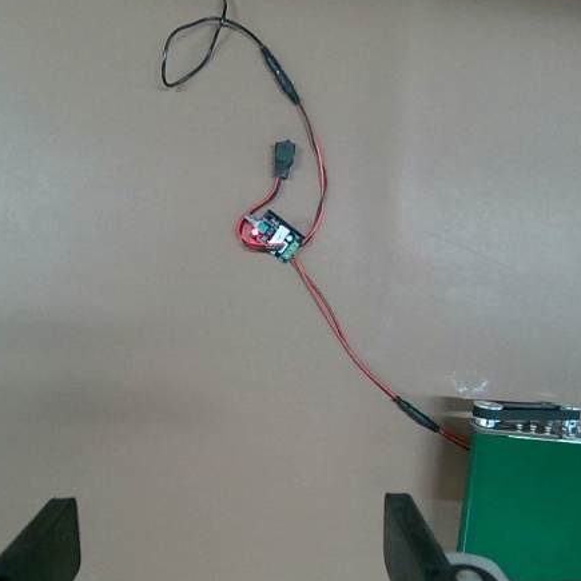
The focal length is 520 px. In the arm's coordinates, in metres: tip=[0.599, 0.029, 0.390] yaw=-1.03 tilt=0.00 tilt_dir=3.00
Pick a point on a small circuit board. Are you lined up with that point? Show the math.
Small circuit board: pixel (275, 235)
Where the gripper would land: (259, 336)
Error right in the image ~ 0.020 m
Error up in the image ~ 0.107 m
Image right, in the arm's axes = (cos(yaw), sin(yaw)) = (cos(-1.03), sin(-1.03)) = (0.515, -0.857)
Image up, in the arm's axes = (-sin(yaw), cos(yaw)) = (0.857, 0.515)
Move = error right * image right + error up * image up = 0.020 * (0.515, -0.857) + 0.107 * (0.857, 0.515) = (0.102, 0.038) m
Target = tip + move = (0.599, 0.029) + (0.102, 0.038) = (0.701, 0.067) m
Distance to move = sqrt(0.102**2 + 0.038**2) = 0.109 m
Lined up (within 0.02 m)? 0.109 >= 0.02, so no
